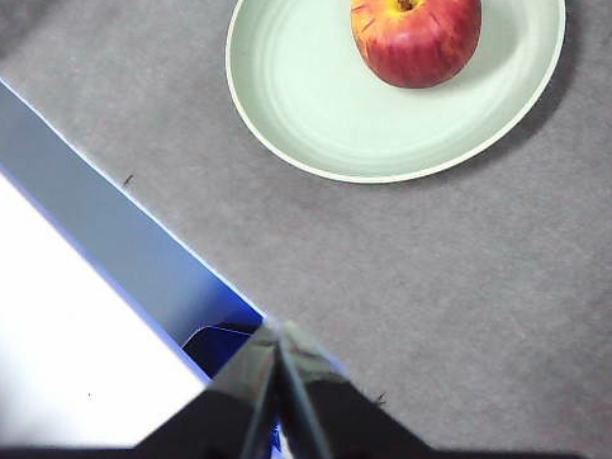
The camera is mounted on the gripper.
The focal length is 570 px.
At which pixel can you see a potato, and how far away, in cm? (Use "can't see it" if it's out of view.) can't see it
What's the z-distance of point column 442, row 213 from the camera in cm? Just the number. 32.8
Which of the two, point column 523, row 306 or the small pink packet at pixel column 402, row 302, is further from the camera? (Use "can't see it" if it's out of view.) can't see it
